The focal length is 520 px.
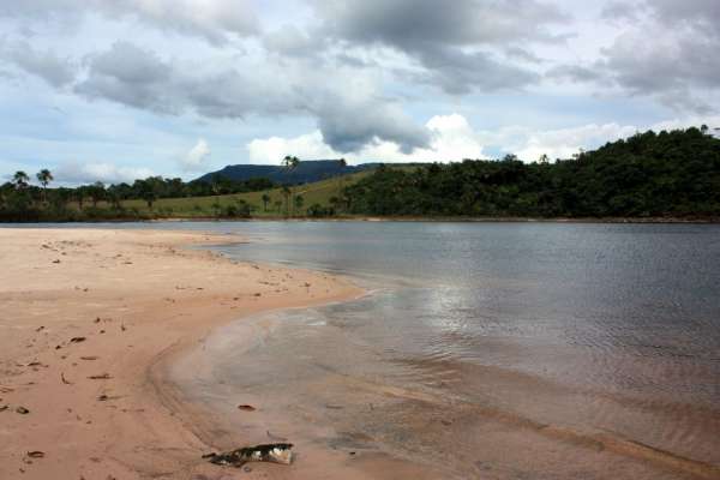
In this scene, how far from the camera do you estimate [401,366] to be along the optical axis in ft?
32.0

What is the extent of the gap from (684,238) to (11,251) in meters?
74.2

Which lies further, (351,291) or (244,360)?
(351,291)

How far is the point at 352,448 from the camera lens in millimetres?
6039

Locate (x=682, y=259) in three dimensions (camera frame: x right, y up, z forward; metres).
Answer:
(23.14, -1.42, 37.22)

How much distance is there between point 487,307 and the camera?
1714 cm

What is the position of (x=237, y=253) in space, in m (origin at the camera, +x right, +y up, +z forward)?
(-9.46, -1.06, 39.88)

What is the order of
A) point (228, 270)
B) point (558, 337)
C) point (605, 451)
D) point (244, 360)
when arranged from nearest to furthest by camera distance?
point (605, 451) < point (244, 360) < point (558, 337) < point (228, 270)

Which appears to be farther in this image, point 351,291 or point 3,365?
point 351,291

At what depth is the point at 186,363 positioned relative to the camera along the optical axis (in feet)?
30.7

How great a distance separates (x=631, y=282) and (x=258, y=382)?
22.0 meters

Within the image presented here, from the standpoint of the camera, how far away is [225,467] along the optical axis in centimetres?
517

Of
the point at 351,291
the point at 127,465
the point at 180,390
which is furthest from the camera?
the point at 351,291

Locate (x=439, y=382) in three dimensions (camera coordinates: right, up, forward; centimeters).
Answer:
(136, -242, 880)

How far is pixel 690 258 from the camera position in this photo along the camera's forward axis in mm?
38219

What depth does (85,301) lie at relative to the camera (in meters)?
13.8

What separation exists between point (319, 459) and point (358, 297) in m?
12.9

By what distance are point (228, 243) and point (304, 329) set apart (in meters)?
45.6

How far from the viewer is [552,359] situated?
10641 mm

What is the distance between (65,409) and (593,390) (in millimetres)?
7862

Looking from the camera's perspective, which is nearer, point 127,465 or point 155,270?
point 127,465

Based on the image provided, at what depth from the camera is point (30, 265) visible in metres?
20.6

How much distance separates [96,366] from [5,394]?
1.68 m
